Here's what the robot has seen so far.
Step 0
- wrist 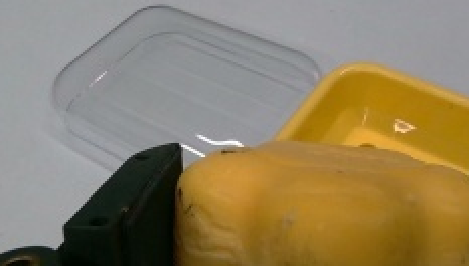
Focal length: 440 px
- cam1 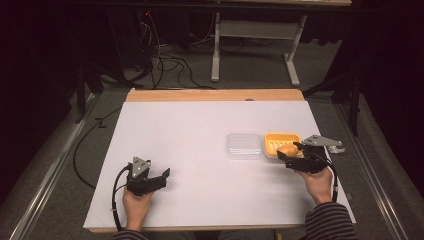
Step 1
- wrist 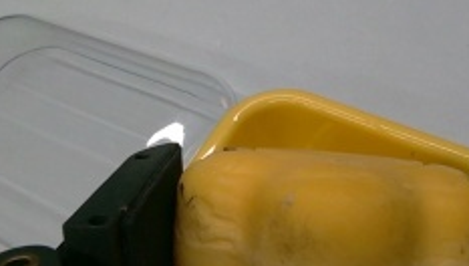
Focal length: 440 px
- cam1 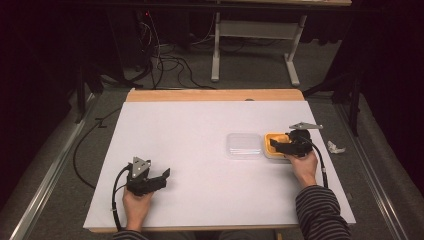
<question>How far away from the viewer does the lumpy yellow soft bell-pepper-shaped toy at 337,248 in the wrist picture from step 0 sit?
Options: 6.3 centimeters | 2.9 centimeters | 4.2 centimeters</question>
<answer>6.3 centimeters</answer>
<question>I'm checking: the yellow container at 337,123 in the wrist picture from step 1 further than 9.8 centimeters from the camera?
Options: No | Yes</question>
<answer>Yes</answer>
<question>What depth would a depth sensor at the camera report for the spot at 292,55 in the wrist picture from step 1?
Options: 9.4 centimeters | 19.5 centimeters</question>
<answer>19.5 centimeters</answer>
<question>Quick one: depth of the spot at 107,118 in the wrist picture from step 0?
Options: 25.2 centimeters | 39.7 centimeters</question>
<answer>25.2 centimeters</answer>
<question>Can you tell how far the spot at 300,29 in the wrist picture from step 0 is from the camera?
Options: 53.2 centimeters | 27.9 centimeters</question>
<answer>27.9 centimeters</answer>
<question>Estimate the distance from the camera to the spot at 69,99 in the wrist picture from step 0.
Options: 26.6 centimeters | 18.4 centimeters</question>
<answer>26.6 centimeters</answer>
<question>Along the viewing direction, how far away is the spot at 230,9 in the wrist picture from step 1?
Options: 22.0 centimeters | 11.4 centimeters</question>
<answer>22.0 centimeters</answer>
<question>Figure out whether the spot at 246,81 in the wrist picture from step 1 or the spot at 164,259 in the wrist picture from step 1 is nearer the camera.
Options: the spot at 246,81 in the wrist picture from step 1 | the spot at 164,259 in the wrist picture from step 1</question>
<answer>the spot at 164,259 in the wrist picture from step 1</answer>
